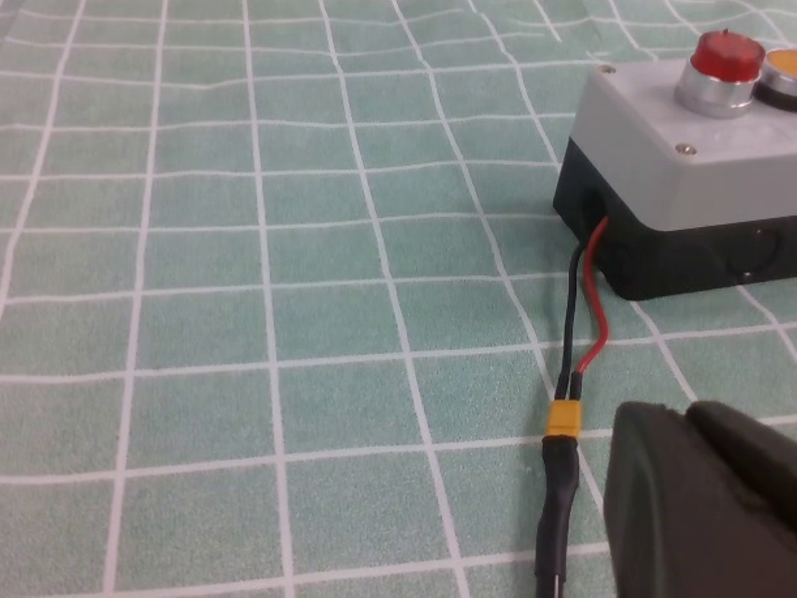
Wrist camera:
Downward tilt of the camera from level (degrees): 43
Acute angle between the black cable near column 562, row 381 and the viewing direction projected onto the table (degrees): 8
